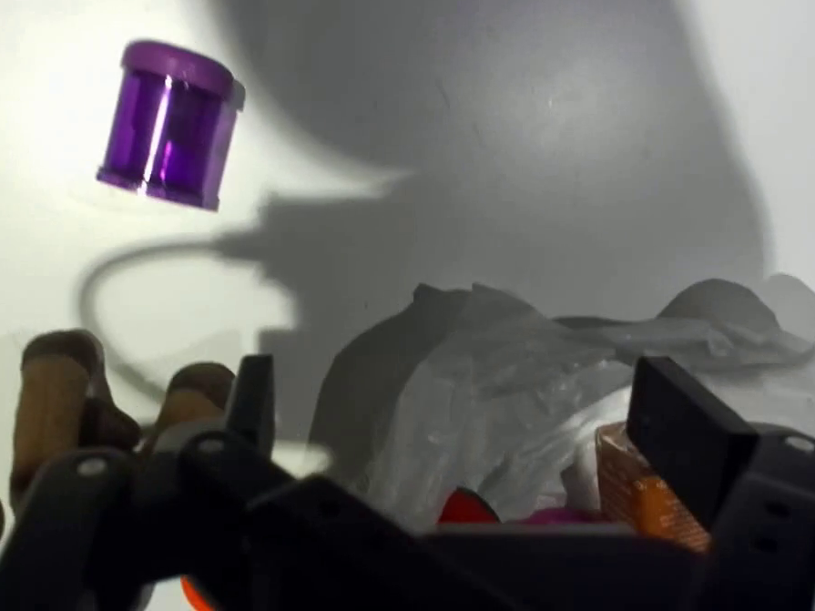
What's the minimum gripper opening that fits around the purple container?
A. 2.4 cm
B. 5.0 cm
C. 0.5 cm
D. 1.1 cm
B
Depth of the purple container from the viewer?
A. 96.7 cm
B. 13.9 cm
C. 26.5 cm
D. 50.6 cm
C
